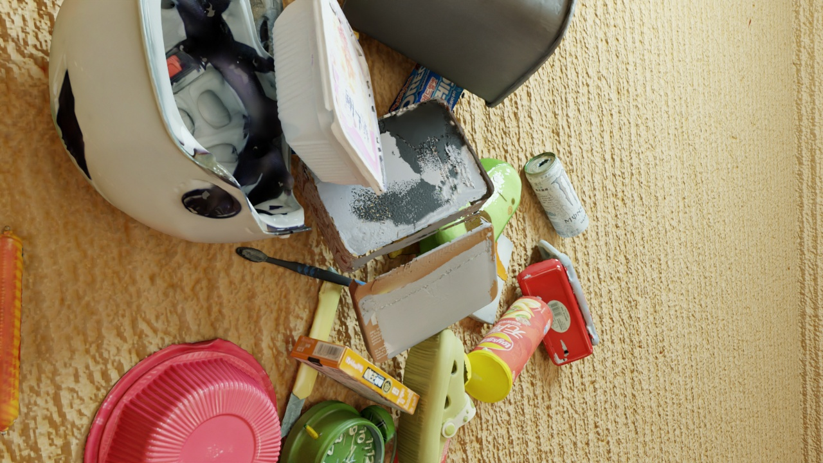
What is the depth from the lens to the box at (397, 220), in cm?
64.6
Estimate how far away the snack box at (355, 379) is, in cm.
66.3
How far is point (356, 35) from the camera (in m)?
0.649
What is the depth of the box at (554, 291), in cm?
98.7
